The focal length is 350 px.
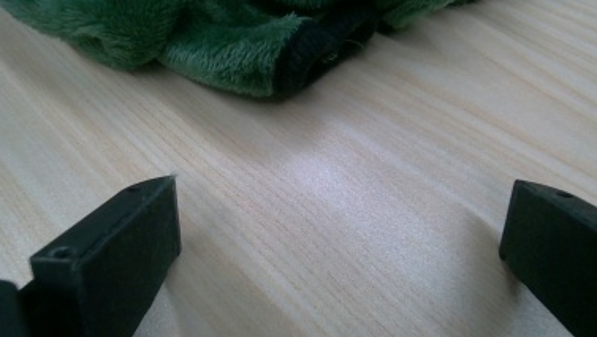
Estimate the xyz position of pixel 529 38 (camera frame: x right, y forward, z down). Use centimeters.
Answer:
(9.3, 13.5, -5.2)

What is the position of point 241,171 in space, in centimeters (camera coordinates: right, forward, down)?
(-1.8, 11.1, 0.1)

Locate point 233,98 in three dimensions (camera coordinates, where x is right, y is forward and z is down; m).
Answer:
(-0.023, 0.125, -0.025)

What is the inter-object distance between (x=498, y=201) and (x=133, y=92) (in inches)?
5.10

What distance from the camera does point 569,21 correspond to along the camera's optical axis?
0.455 feet

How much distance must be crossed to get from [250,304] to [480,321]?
6.1 centimetres

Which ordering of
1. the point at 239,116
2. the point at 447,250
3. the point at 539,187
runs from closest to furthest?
the point at 539,187
the point at 447,250
the point at 239,116

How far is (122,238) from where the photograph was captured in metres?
0.06

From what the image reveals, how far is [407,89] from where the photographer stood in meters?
0.12

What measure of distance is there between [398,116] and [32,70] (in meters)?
0.14

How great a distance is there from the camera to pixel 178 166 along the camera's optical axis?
11.3cm

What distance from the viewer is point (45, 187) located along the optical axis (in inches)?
4.35

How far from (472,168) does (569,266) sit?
49 mm

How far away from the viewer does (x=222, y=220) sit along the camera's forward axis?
4.10 inches

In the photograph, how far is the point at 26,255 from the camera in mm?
101

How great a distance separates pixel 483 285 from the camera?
94 mm

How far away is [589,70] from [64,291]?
17.3 cm

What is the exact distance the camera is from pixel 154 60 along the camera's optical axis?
5.25 inches

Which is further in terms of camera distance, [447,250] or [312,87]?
[312,87]

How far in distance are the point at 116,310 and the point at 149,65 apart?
0.326 ft

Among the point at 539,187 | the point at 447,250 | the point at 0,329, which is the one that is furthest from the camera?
the point at 447,250

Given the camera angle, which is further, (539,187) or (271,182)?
(271,182)
